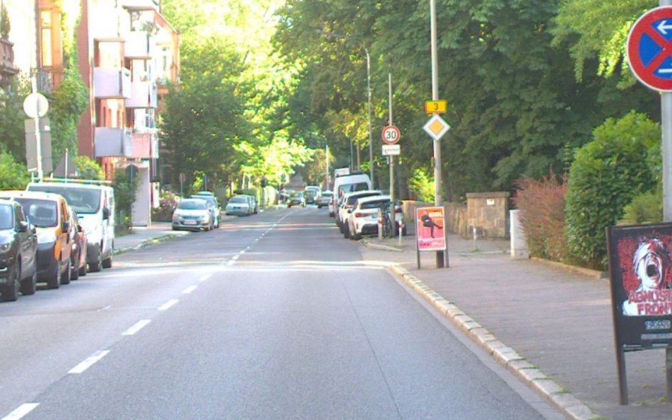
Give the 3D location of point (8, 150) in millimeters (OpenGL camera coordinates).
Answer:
(-9793, 1753, -72256)

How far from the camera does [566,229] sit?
47.0 metres

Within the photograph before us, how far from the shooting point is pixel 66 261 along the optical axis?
42581mm

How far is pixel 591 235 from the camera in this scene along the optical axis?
4082cm

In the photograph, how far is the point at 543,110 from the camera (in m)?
74.9

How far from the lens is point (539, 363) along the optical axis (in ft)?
70.7

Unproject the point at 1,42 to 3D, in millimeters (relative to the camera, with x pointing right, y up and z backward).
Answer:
(-9830, 4903, -71080)

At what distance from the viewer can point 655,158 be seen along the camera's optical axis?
39.8 m

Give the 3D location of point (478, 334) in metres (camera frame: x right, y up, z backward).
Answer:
(1.59, -1.38, -27.08)

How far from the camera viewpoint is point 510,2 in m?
69.8

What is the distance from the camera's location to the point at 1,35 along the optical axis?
7463 cm

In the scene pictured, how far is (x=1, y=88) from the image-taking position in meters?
73.6
